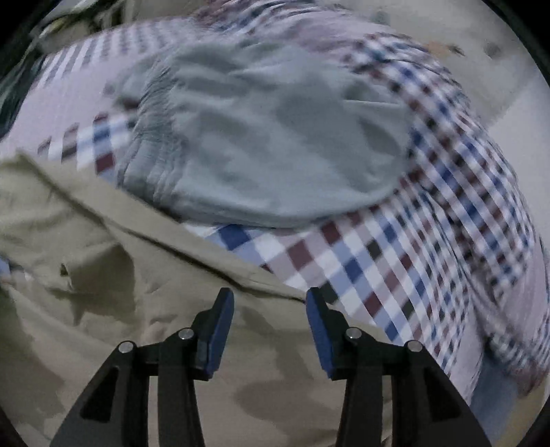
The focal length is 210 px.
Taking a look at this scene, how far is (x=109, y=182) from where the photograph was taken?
0.176 m

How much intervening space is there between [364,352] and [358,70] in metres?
0.504

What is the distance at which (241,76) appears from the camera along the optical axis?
17.0 cm

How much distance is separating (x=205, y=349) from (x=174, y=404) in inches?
1.07

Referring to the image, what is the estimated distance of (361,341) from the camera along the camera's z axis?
7.1cm

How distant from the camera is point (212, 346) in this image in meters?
0.073

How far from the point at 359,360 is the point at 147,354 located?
8.1 centimetres

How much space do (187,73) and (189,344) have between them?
0.227 metres

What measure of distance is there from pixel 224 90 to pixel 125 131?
0.132m

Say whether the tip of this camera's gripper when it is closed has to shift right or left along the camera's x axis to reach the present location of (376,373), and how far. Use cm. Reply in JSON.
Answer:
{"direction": "right", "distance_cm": 3.6}

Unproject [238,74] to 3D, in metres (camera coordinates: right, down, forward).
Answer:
(-0.034, -0.164, 0.168)

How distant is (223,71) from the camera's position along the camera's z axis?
0.163m

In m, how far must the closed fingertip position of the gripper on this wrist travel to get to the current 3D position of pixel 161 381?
0.086

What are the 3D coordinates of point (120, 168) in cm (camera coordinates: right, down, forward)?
(-16.3, -7.3, 17.6)

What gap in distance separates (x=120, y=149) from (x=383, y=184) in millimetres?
341

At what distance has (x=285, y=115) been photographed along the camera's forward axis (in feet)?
0.635

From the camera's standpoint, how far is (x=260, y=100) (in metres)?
0.184

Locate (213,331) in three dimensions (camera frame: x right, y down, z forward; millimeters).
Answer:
(-24, 39, 80)

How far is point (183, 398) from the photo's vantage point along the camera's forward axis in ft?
0.164

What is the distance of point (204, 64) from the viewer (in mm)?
154
